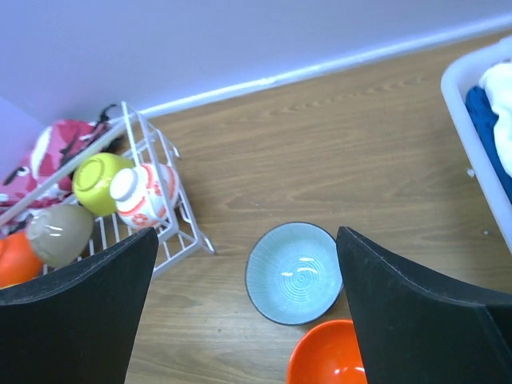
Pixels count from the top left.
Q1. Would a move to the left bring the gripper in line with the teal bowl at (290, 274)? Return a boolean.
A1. false

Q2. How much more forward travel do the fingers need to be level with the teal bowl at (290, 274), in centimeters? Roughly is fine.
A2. about 9 cm

